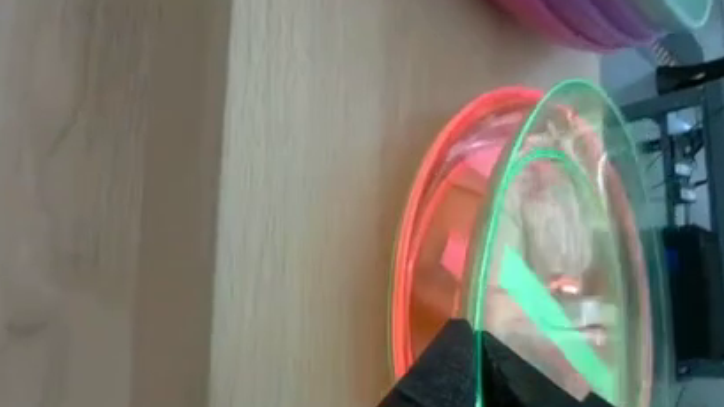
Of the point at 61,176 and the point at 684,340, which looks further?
the point at 684,340

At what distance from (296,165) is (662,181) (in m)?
2.92

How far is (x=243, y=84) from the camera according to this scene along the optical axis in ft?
0.43

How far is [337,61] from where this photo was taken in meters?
0.15

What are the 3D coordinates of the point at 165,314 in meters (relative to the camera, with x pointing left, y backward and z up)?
(0.086, -0.259, -0.049)

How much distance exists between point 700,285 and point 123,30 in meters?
2.27

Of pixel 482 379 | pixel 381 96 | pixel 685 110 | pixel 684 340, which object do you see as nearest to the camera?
pixel 482 379

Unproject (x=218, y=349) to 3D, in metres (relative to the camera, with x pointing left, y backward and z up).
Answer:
(0.029, -0.118, -0.030)

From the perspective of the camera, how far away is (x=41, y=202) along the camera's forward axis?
0.770ft

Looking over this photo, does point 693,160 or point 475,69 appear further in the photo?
point 693,160

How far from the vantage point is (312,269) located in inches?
5.35

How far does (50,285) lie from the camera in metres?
0.23

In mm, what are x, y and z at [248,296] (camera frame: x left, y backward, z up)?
(24, -124, -20)

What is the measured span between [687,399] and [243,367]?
3.73m

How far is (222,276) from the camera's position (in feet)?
0.40

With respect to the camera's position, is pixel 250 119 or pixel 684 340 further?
pixel 684 340

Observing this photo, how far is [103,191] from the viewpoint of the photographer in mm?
251

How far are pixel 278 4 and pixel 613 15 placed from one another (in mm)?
106

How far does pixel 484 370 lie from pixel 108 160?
21.2 cm

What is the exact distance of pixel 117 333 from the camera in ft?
0.80

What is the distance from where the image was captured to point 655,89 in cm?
302.7

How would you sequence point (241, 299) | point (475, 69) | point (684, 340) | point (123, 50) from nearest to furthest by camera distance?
point (241, 299)
point (475, 69)
point (123, 50)
point (684, 340)

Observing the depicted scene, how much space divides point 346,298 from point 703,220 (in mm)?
2769
